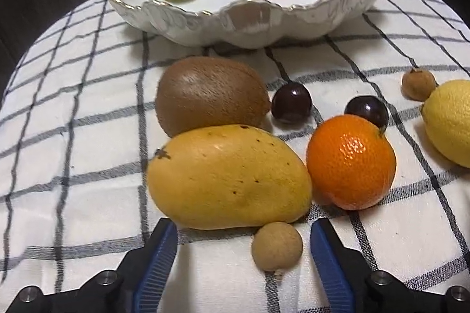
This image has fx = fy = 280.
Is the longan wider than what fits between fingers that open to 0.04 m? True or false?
False.
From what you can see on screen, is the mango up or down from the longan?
Up.
